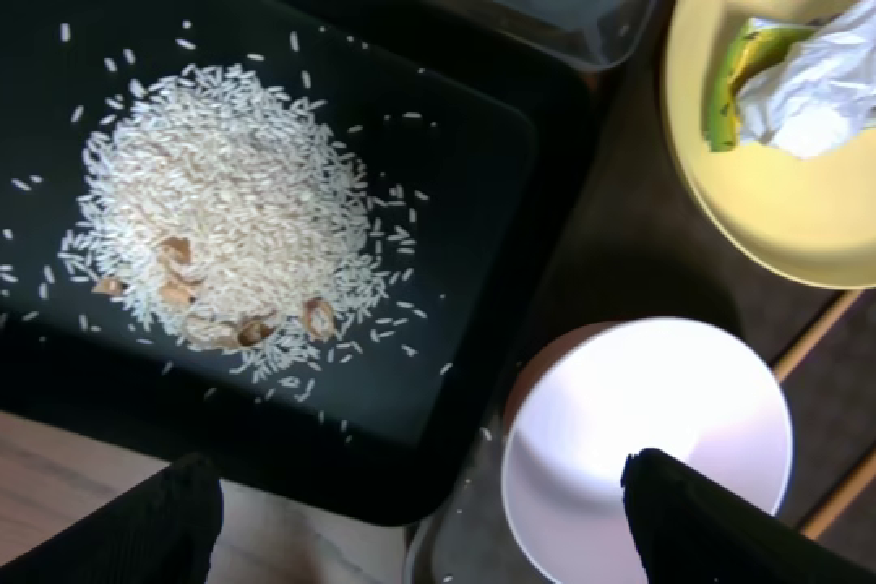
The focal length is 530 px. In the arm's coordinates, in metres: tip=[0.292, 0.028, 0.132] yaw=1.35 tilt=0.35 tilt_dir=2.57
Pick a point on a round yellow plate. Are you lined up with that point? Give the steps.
Round yellow plate: at (828, 216)
Spot straight below the gripper: (377, 330)
Error right in the image ≈ 0.210 m
Error up in the image ≈ 0.052 m
Image right, in the arm's axes = (cos(yaw), sin(yaw)) = (cos(1.35), sin(1.35)) = (0.219, 0.976)
Image up, in the arm's axes = (-sin(yaw), cos(yaw)) = (-0.976, 0.219)
Move = error right × image right + error up × image up = 0.210 × (0.219, 0.976) + 0.052 × (-0.976, 0.219) = (-0.005, 0.216) m
Goal = tip + move = (0.292, 0.028) + (-0.005, 0.216) = (0.287, 0.244) m
Length of the move = √((-0.005)² + 0.216²) = 0.216 m
Lined up (within 0.02 m)? 0.216 ≥ 0.02, so no
